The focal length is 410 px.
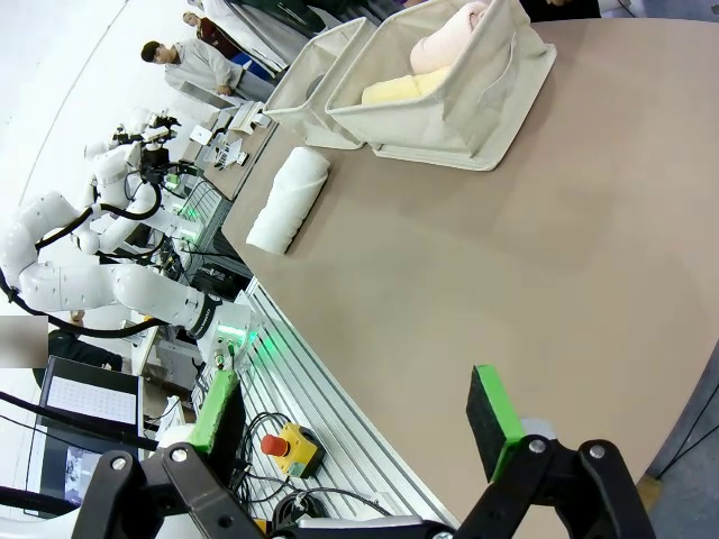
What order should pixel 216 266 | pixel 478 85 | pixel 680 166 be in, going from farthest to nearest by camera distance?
1. pixel 216 266
2. pixel 478 85
3. pixel 680 166

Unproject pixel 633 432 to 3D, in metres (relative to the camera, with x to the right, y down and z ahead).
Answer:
(0.207, 0.118, 0.243)

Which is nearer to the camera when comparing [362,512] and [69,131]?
[362,512]

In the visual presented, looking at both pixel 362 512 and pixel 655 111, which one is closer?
pixel 655 111

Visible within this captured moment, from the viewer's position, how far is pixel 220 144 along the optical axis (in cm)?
247.0

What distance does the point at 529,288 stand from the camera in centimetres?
36.6

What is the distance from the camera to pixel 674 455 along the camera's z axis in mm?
666

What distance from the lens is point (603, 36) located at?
383 mm

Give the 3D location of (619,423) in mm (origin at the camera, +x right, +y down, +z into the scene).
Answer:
(199, 112, 254)

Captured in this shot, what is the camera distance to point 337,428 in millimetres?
704

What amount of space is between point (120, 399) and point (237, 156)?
1.60m

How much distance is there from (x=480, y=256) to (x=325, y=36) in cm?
66.2

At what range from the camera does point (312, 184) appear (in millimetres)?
736

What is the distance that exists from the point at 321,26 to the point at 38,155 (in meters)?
3.36

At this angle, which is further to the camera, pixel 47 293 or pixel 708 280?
pixel 47 293

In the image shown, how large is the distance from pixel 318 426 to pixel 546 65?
28.06 inches

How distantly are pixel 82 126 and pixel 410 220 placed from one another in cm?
432.3

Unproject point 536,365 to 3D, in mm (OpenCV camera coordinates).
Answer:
(155, 77, 330)

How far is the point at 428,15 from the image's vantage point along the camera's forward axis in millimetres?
525

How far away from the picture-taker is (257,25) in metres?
1.78

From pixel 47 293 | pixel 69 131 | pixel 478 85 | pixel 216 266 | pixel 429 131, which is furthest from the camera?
pixel 69 131

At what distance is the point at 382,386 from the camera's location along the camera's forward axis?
1.503 feet

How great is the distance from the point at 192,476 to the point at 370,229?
1.743 feet
